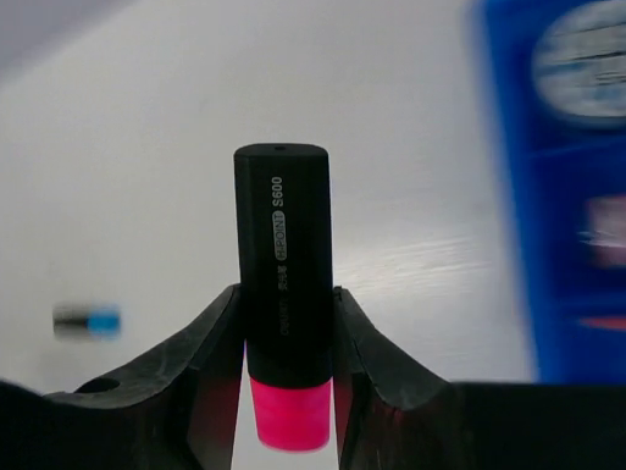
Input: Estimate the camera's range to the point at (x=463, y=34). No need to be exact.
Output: Somewhere near 13 inches.
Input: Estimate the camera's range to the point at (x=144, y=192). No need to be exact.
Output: Somewhere near 19 inches.
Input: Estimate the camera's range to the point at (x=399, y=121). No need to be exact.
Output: Somewhere near 14 inches.
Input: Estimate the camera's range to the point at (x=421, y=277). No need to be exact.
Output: Somewhere near 14 inches.
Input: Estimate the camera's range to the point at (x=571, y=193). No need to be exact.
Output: Somewhere near 12 inches.
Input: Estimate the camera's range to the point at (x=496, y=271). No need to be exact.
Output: Somewhere near 13 inches.
